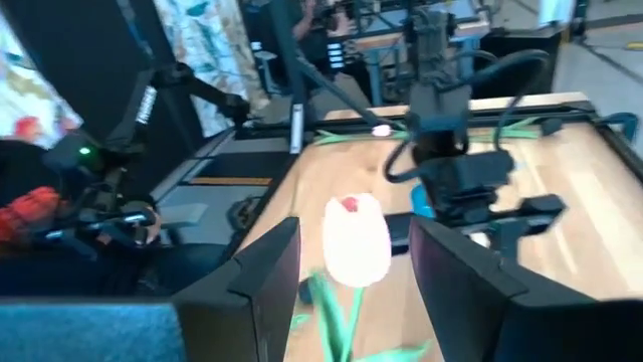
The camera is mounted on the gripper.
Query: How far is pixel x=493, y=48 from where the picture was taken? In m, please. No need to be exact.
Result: I'd say 2.30 meters.
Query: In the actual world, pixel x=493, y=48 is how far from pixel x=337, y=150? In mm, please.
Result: Estimated: 2015 millimeters.
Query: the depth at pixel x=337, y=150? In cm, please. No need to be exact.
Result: Looks like 91 centimeters.
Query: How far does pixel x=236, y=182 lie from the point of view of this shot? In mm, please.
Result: The camera is 2502 millimeters from pixel x=236, y=182.
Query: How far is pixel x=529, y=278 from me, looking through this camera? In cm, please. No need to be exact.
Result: Approximately 6 centimeters.
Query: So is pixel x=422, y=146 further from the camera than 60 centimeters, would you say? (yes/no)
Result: No.
